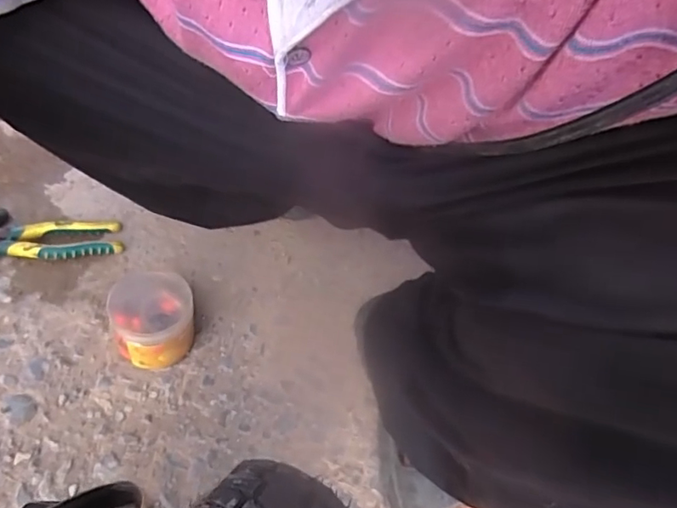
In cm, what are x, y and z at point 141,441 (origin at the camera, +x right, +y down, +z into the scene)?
(-18.7, 17.8, 47.0)

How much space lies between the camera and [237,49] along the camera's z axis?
26.4 cm

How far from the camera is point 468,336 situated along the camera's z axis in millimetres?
355

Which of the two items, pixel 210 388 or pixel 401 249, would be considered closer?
pixel 210 388

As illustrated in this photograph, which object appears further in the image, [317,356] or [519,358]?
[317,356]

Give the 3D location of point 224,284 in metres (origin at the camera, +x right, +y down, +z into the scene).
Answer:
(-0.135, 0.036, 0.602)

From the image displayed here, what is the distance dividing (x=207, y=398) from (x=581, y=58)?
1.437 feet

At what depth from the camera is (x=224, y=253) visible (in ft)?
2.068

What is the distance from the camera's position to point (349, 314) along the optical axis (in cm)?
62.3

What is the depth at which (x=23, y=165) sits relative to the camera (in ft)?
2.121

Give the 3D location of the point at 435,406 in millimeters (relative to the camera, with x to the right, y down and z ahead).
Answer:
(62, 103, 368)

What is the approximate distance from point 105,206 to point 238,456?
0.364 meters

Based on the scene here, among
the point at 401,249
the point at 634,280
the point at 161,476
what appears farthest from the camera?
the point at 401,249

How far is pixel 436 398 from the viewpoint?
36.9cm

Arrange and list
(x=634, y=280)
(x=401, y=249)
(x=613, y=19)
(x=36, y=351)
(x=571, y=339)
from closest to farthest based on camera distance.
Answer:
(x=613, y=19)
(x=634, y=280)
(x=571, y=339)
(x=36, y=351)
(x=401, y=249)

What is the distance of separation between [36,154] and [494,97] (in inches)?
25.45

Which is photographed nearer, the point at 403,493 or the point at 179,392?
the point at 403,493

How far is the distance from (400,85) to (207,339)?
391mm

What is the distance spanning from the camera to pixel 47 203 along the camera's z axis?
0.621 m

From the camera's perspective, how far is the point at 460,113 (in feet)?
0.792

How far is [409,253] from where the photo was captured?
2.281 feet

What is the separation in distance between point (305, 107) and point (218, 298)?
1.156ft

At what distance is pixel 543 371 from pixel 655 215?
0.107 meters
